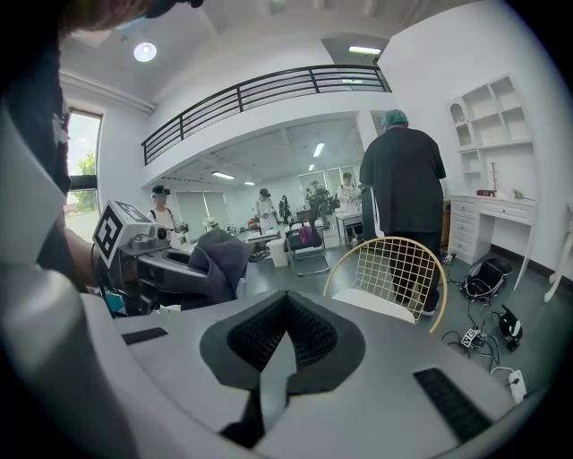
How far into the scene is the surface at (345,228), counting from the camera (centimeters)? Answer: 257.8 cm.
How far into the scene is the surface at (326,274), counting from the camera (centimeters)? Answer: 166.6 cm.
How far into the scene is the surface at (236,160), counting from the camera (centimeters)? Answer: 390.1 cm.
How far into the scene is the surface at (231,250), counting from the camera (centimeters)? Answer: 15.1 cm.
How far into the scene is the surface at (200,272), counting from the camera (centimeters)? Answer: 13.4 cm.
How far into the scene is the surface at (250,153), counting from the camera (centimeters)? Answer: 366.7 cm.
